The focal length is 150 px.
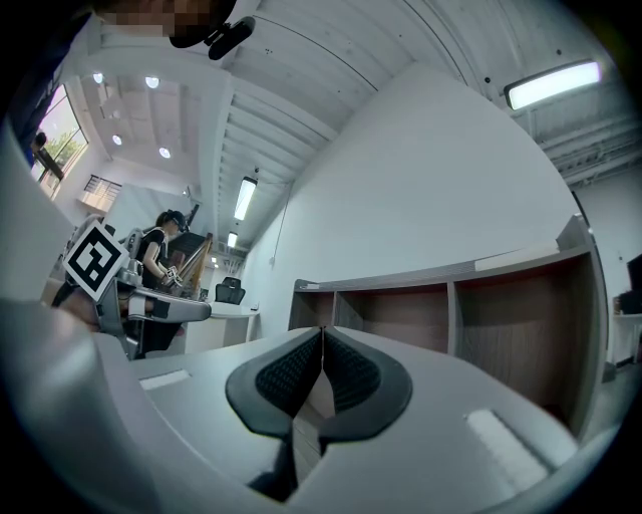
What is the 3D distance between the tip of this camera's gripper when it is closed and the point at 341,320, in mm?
361

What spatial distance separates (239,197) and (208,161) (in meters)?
0.698

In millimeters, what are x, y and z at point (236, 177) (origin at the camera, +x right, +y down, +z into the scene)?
(-1424, -1266, 2160)

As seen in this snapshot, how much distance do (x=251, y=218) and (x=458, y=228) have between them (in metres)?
3.745

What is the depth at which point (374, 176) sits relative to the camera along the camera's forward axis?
0.663 meters

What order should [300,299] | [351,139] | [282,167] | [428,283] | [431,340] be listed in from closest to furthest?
[428,283] < [431,340] < [300,299] < [351,139] < [282,167]

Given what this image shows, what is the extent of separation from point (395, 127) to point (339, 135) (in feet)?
2.728

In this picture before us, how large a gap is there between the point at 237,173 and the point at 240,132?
0.781 meters

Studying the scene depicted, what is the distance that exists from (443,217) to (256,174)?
8.204 ft

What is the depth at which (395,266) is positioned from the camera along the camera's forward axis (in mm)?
454

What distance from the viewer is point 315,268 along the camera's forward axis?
875mm

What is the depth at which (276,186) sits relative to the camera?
7.709ft

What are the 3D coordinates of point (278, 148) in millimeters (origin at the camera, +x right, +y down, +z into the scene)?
(-553, -1343, 1660)

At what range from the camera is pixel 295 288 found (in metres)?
0.698

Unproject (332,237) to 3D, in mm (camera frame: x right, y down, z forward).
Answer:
(60, -86, 819)

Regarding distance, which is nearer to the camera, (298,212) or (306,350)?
(306,350)

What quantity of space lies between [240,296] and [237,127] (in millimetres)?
2627

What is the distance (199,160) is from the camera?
1.526m

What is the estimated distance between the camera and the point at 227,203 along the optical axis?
2.840m

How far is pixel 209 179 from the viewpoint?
190.0cm

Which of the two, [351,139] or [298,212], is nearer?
[351,139]

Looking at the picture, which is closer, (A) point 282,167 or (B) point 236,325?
(B) point 236,325

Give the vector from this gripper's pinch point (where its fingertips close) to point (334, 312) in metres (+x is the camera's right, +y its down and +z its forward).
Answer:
(0.045, 0.122, 0.317)

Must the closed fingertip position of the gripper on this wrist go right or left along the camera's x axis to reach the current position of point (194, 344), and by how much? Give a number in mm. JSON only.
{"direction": "left", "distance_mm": 929}

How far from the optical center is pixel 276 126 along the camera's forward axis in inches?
54.13

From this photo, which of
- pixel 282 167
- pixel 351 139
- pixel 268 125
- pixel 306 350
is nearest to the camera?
pixel 306 350

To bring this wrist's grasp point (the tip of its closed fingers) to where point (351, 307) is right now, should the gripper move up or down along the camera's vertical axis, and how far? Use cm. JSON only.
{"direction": "down", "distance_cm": 12.2}
